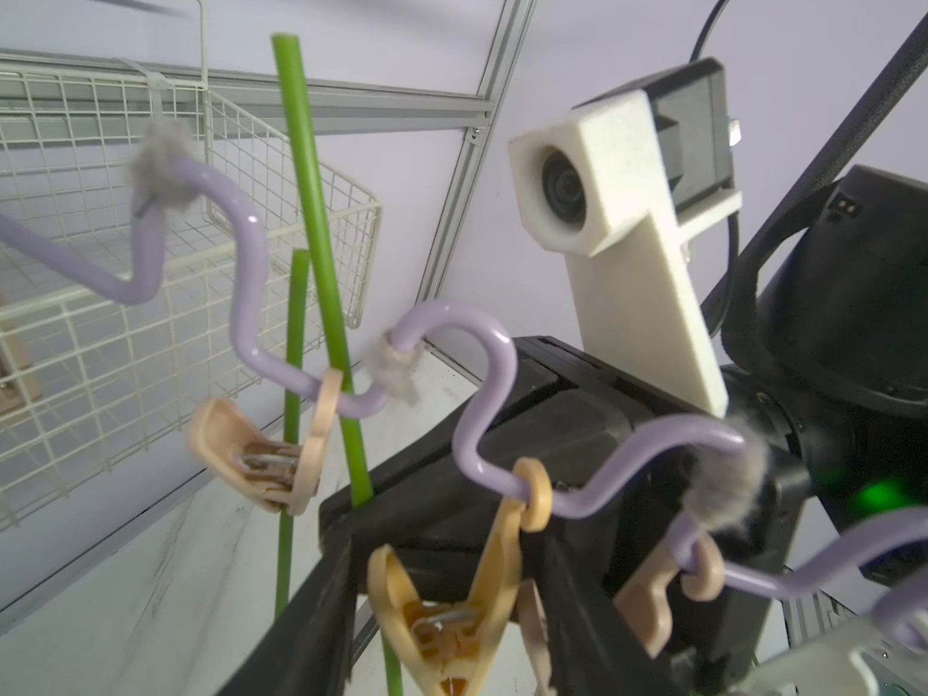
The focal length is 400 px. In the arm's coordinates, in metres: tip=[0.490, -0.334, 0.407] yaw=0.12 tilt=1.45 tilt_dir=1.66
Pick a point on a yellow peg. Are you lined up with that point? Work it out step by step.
Yellow peg: pixel (448, 629)
Spot straight below the gripper: (437, 591)
Error right in the picture ≈ 0.002 m
Error up in the picture ≈ -0.010 m
Picture right, in the arm's axes = (cos(yaw), sin(yaw)) = (cos(0.12), sin(0.12)) = (0.993, 0.120)
Picture up, in the arm's axes = (-sin(yaw), cos(yaw)) = (-0.120, 0.993)
Move = error right × picture right + error up × picture up = 0.002 × (0.993, 0.120) + (-0.010) × (-0.120, 0.993) = (0.003, -0.010) m
Target = tip + move = (0.490, -0.334) + (0.003, -0.010) = (0.493, -0.344) m
Length of the move = √(0.003² + (-0.010)²) = 0.010 m
Lined up (within 0.02 m)? 0.010 < 0.02, so yes
